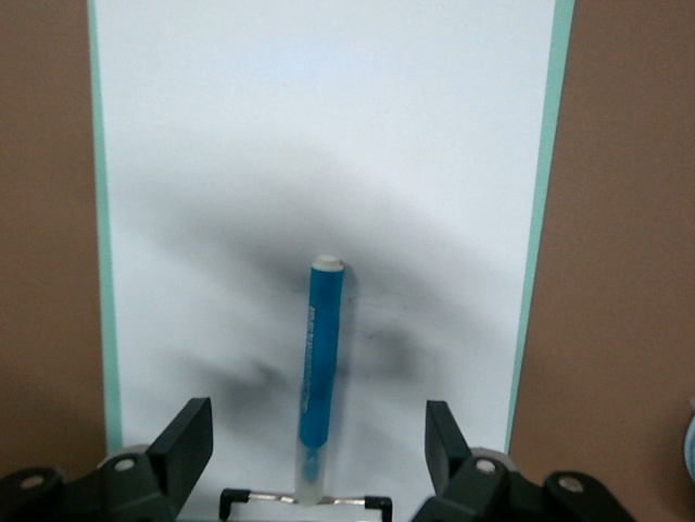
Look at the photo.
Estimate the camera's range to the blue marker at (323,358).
Around 0.209 m
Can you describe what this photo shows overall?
A blue marker with a white end and a clear cap lies on a white sheet edged with green strips, on a brown surface. Black gripper parts come in from the bottom of the view, and soft shadows fall across the sheet. Part of a pale, rounded object shows at the right edge.
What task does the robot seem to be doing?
Probably picking up or placing a marker
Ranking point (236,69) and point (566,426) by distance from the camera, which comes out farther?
Point (566,426)
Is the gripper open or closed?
Open
